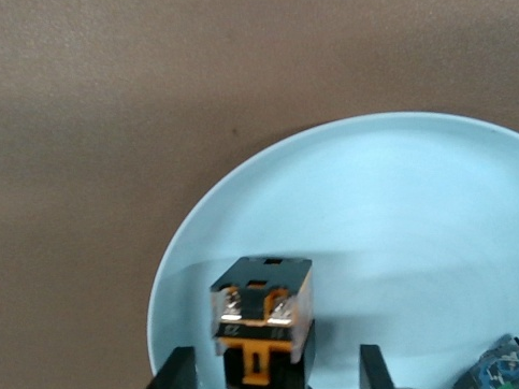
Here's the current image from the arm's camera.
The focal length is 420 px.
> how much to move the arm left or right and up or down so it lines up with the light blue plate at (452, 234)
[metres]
About 0.066 m right and 0.053 m up.
